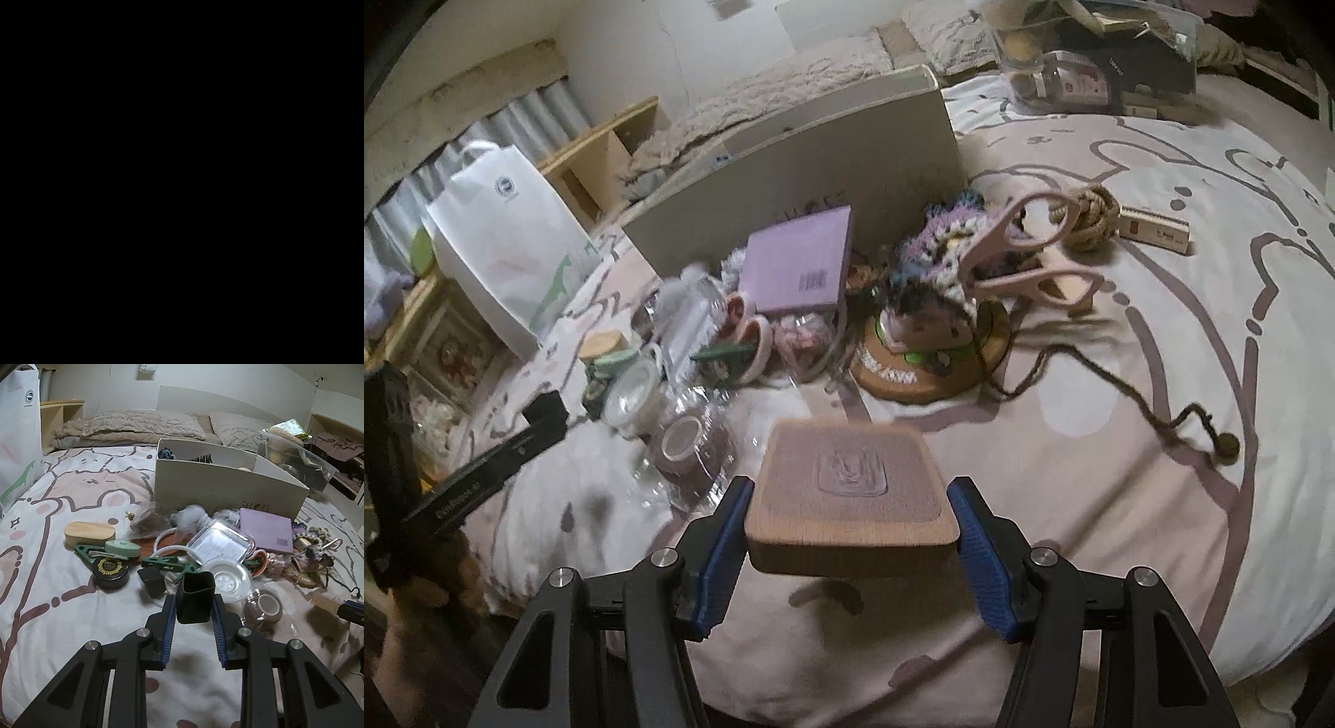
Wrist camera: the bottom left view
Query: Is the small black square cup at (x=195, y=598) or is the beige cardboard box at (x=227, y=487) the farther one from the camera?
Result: beige cardboard box
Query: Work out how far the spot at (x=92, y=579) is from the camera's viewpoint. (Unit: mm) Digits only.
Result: 197
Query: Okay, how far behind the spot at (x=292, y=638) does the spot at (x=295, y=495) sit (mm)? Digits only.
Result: 124
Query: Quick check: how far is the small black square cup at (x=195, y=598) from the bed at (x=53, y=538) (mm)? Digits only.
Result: 267
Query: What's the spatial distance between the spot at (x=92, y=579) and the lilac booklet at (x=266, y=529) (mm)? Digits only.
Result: 268
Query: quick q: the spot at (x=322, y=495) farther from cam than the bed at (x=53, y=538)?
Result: yes
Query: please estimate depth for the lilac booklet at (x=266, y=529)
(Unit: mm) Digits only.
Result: 254
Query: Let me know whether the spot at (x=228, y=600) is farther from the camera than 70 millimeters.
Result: yes
